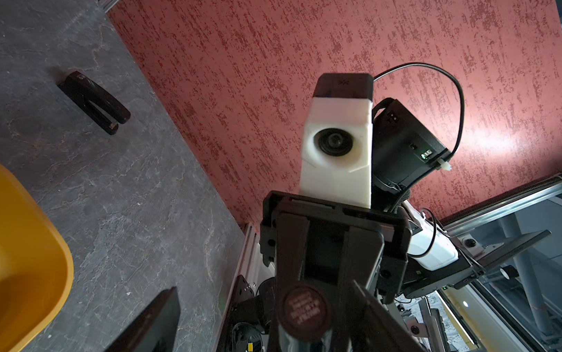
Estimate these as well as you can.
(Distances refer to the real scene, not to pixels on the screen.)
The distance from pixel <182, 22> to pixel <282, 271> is 27.5 inches.
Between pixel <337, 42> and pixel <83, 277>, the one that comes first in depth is pixel <83, 277>.
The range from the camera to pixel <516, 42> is 24.0 inches.
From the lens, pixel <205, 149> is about 28.4 inches away.
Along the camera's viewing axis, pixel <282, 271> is 5.3 inches out.
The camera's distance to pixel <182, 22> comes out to 23.7 inches.
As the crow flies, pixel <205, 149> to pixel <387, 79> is 21.9 inches.
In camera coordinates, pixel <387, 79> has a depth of 25.4 inches.
